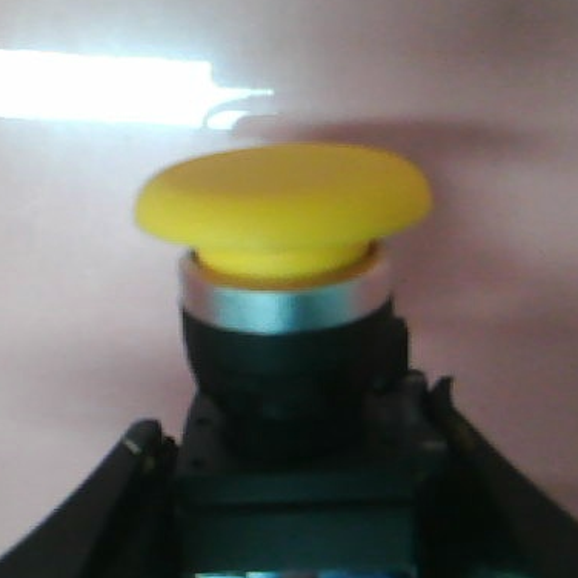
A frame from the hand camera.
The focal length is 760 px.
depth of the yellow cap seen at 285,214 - 9 centimeters
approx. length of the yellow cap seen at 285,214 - 4 centimeters
